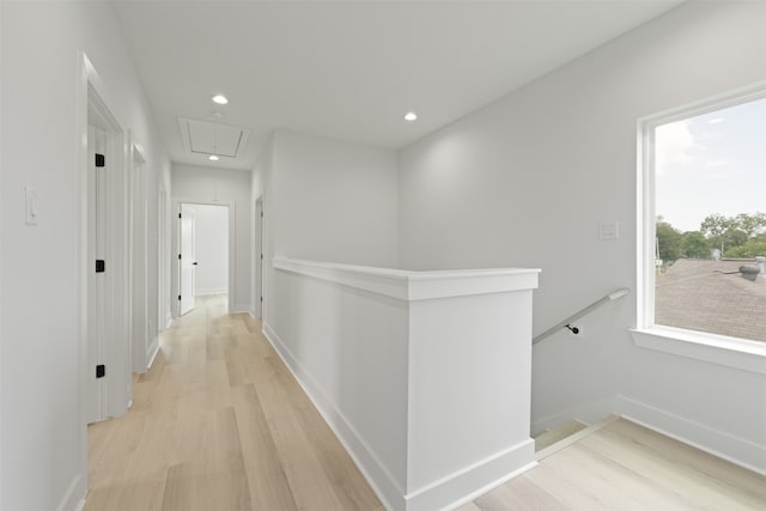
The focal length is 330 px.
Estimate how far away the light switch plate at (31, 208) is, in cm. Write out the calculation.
Opposite edges: (30, 186), (31, 225)
Actual size ~ 12.7 cm
Size in pixels = sqrt((31 - 30)**2 + (225 - 186)**2) = 39 px
Depth = focal length * actual size / size in pixels = 330 * 12.7 / 39 = 107.5 cm
